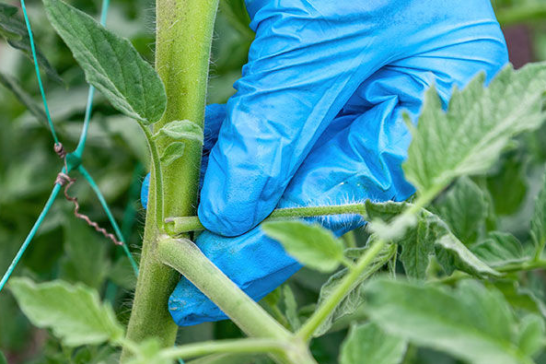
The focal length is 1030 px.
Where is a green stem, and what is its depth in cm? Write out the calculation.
Pixel: (273, 216)
Edge pixels: (168, 223), (364, 206)
Size in the image = √((364 - 168)² + (223 - 206)²) = 197 px
True size ≈ 5.8 cm
Distance = focal length × true size / size in the image = 1030 × 5.8 / 197 = 30.3 cm
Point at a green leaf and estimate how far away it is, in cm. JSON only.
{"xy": [482, 122], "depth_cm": 25.0}
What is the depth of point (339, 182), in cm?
33.0
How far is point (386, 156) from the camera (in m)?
0.329
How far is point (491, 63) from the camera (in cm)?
33.8
